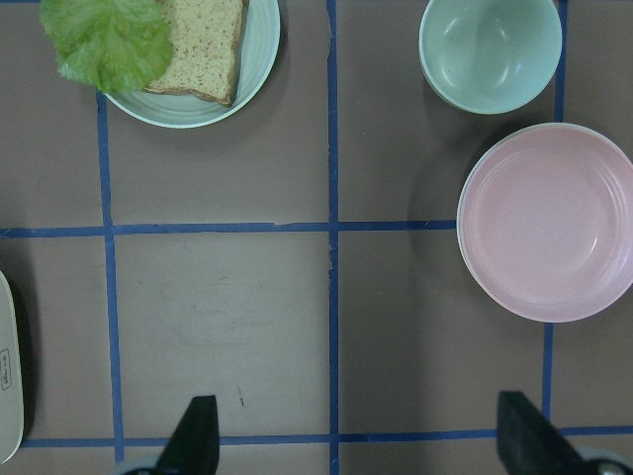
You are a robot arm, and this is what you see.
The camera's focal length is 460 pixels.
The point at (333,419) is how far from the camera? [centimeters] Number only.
51.9

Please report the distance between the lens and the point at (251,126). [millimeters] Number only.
488

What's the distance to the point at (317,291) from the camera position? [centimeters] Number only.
50.5

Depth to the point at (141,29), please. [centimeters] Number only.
44.1

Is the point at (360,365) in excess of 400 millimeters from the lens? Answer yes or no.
yes

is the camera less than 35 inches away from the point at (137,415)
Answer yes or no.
yes

